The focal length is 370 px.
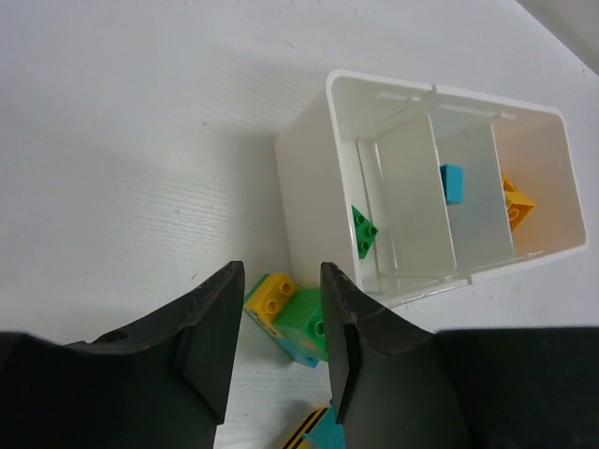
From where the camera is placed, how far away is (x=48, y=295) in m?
0.201

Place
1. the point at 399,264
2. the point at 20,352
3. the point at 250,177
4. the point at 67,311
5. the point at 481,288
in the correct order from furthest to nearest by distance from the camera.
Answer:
1. the point at 481,288
2. the point at 399,264
3. the point at 250,177
4. the point at 67,311
5. the point at 20,352

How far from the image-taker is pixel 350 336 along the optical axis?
79 millimetres

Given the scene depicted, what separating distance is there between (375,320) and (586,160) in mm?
709

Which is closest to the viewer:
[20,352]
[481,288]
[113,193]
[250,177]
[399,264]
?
[20,352]

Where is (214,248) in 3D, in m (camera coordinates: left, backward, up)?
(0.060, -0.254, -0.013)

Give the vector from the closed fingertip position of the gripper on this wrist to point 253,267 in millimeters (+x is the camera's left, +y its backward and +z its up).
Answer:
(29, -117, -12)

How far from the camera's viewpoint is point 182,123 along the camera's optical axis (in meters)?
0.253

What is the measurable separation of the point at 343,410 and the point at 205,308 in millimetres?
43

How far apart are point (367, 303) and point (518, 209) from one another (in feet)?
1.023

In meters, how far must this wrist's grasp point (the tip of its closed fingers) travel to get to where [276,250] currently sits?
0.130

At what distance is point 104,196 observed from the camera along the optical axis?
0.727ft

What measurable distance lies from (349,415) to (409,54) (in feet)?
1.328

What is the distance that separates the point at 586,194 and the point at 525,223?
1.033 ft

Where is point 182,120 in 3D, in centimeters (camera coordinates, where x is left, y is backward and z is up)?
(8.2, -25.4, 7.6)

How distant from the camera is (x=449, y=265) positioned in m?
0.285

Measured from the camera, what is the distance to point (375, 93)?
24.6 cm

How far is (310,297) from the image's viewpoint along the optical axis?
229 mm

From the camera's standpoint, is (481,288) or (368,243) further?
(481,288)

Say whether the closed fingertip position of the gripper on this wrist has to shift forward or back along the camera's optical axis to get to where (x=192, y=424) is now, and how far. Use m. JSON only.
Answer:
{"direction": "back", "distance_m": 0.071}

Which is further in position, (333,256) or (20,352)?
(333,256)

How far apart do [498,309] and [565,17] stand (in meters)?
0.538

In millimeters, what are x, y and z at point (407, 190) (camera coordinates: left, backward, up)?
(-91, -313, 34)

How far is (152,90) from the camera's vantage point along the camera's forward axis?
0.804ft

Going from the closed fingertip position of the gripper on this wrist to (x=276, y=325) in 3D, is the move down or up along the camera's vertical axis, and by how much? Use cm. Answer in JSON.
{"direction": "down", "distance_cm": 4.5}

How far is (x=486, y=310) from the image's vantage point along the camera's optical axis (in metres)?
0.405

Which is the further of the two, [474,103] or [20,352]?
[474,103]
